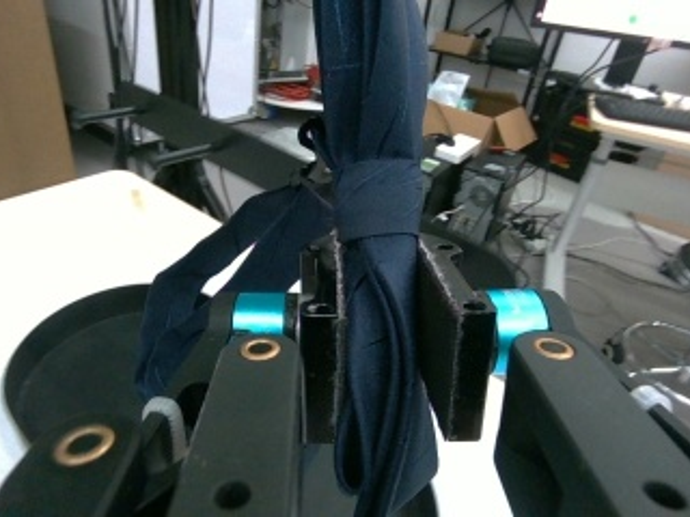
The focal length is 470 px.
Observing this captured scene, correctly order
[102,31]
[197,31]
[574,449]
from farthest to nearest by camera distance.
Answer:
[102,31] → [197,31] → [574,449]

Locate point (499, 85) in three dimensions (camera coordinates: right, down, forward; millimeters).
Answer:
(924, -1044, 2843)

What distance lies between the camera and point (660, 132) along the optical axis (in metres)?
1.124

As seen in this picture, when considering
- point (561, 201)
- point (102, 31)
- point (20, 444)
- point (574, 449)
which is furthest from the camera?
point (561, 201)

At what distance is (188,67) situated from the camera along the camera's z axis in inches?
46.85

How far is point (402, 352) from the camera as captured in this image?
9.4 cm

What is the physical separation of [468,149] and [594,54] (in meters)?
1.494

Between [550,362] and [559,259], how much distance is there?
6.018ft

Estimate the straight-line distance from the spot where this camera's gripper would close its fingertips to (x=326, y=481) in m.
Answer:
0.218

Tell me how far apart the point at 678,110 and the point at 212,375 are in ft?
5.013

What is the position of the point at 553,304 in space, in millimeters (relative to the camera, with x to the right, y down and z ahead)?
(37, 8, 84)

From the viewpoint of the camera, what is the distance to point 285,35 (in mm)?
2987

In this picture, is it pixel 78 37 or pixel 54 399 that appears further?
pixel 78 37

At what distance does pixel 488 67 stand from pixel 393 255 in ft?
10.229

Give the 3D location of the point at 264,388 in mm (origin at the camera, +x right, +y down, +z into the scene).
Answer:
(-10, 17, 60)

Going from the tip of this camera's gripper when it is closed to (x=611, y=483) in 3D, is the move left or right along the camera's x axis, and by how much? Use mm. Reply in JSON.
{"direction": "right", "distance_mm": 22}

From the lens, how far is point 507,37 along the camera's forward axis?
275.5cm

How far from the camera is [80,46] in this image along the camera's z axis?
73.85 inches

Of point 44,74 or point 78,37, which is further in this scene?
point 78,37

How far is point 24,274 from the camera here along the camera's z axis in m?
0.407

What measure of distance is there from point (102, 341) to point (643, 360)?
1478 millimetres

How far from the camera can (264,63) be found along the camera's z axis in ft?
9.584

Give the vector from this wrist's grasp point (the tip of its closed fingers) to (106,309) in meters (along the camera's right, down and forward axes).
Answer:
(-0.194, 0.034, 0.252)

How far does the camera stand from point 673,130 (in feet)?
3.762

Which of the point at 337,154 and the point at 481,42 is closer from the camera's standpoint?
the point at 337,154

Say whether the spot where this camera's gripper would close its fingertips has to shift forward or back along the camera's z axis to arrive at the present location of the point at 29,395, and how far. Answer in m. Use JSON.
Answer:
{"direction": "forward", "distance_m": 0.189}

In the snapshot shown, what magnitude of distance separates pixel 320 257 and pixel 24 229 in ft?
1.619
